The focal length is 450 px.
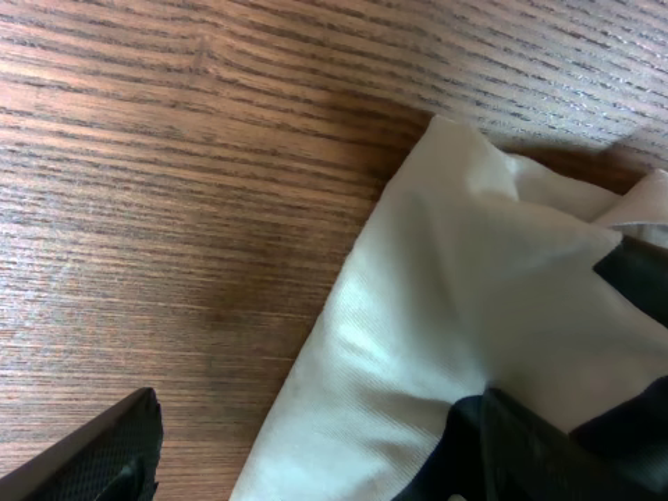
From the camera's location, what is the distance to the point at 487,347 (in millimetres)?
112

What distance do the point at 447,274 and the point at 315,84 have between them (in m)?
0.052

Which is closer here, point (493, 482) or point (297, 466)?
point (493, 482)

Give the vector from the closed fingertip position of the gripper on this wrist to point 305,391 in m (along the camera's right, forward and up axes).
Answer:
(-0.005, 0.027, -0.005)

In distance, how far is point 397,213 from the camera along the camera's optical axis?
103mm

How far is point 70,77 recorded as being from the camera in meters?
0.080

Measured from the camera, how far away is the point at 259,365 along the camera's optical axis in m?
0.123

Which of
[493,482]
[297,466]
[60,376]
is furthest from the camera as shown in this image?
[297,466]

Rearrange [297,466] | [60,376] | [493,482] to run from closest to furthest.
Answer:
[493,482], [60,376], [297,466]

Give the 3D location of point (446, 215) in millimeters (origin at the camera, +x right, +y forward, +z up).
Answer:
(25, 101, 8)

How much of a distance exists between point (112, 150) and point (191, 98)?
0.019m

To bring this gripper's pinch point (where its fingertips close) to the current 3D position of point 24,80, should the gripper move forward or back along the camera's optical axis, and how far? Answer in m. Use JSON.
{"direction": "back", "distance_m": 0.017}

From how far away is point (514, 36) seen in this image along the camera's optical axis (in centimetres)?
9.5

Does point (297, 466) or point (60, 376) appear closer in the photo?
point (60, 376)

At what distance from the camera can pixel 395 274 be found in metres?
0.108

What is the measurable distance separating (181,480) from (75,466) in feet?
0.284

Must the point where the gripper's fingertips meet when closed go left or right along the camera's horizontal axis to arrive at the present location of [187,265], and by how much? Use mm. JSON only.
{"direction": "left", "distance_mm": 31}

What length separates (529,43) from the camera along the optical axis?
0.097 m

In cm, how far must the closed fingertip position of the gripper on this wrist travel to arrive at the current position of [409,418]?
3.4

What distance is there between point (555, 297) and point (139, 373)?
0.341ft

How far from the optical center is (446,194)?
99 mm

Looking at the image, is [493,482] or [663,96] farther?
[663,96]

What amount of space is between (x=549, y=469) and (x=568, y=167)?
2.99 inches

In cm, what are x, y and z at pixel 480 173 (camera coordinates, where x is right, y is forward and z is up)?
(3.2, 10.0, 1.7)

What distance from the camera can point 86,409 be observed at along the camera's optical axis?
0.384 feet

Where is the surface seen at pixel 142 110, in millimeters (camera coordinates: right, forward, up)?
(-37, 86, 27)

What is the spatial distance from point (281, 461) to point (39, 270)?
0.277ft
